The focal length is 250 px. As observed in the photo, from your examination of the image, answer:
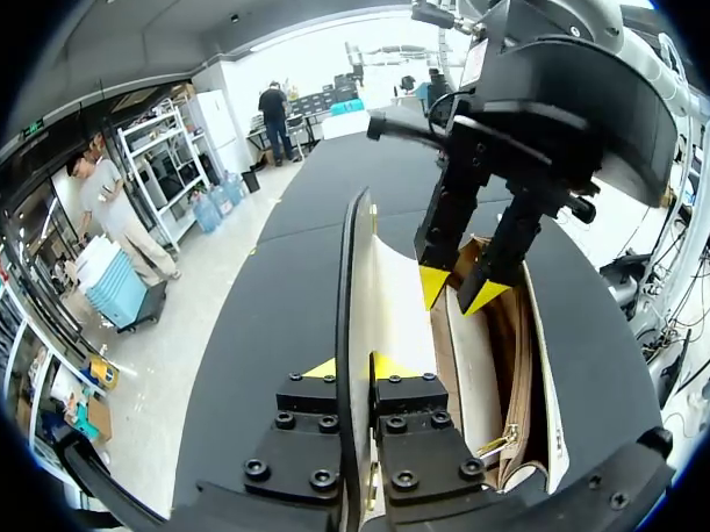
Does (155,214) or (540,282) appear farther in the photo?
(155,214)

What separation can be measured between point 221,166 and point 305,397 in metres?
4.835

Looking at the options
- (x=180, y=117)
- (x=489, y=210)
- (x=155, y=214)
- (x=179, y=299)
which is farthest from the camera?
(x=180, y=117)

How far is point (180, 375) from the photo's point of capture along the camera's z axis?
1.295 m

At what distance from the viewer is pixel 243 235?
8.673ft

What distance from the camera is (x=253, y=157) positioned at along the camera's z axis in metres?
4.706

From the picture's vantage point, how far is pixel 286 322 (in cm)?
38.1

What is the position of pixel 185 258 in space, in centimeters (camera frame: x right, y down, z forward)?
(-219.8, -10.2, 264.1)

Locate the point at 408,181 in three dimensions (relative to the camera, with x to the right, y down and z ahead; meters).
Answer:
(0.151, -0.241, 0.663)

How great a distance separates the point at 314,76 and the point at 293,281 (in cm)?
551.9

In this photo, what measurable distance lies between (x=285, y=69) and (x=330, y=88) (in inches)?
45.72

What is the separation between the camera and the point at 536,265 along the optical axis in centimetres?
33.3

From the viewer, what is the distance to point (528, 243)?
0.124 metres

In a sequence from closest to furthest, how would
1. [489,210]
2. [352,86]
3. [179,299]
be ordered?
[489,210] → [179,299] → [352,86]

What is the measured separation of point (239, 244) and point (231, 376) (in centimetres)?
245.1

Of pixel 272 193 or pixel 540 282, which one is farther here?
pixel 272 193

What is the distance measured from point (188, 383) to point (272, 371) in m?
1.504

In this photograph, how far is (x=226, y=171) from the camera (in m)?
3.769

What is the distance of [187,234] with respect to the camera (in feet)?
10.790

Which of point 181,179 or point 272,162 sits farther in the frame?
point 272,162

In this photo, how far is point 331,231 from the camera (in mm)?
552

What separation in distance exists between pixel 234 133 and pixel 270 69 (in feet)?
5.501

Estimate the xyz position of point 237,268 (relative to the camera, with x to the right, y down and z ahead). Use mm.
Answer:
(-1098, 25, 2122)
